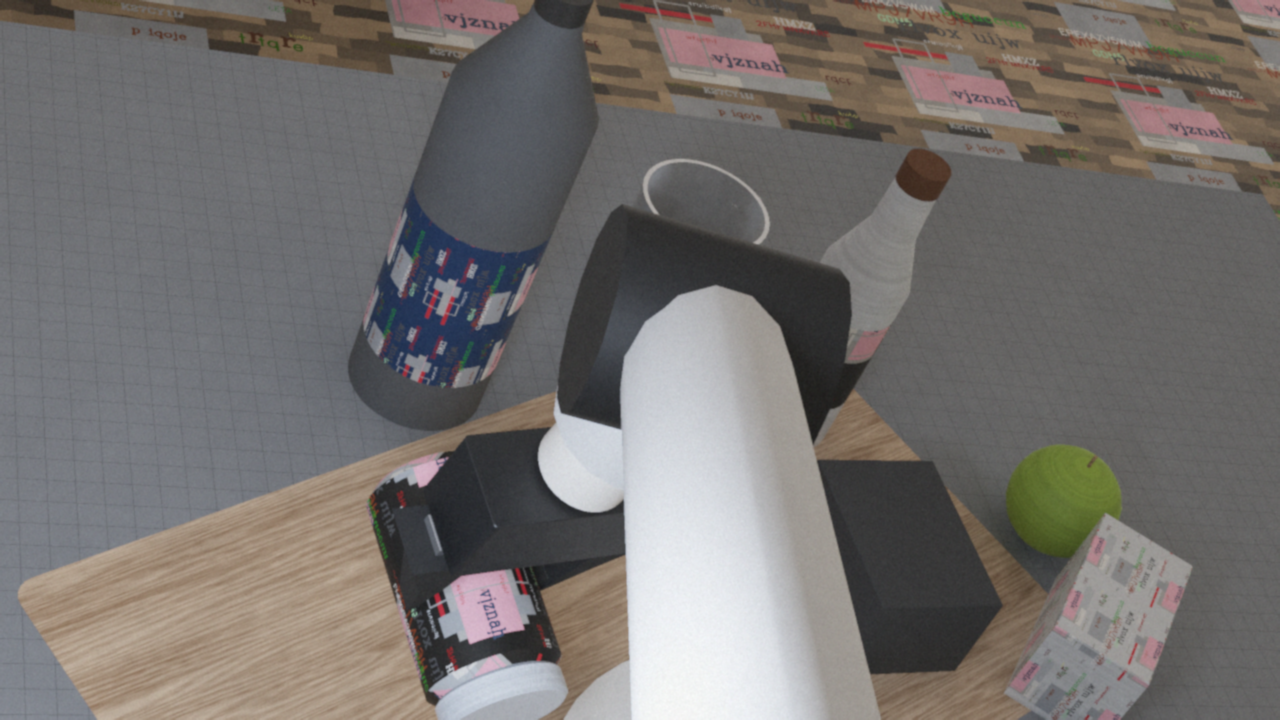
Operator: Could you estimate how far the box @ (907, 565) is from the camera?
Robot: 1.26 m
Operator: Could you estimate how far the spot at pixel (1186, 525) is from the camera?
Robot: 1.49 m
Operator: Could you estimate how far the spot at pixel (829, 414) is from the camera?
Robot: 1.39 m
Operator: Could you estimate how far the bottle @ (477, 219) is from the camera?
Robot: 1.18 m
Operator: Could you estimate how far the spot at pixel (432, 31) is from the camera?
Robot: 2.66 m
Operator: Could you estimate how far the spot at pixel (430, 322) is from the camera?
Robot: 1.23 m
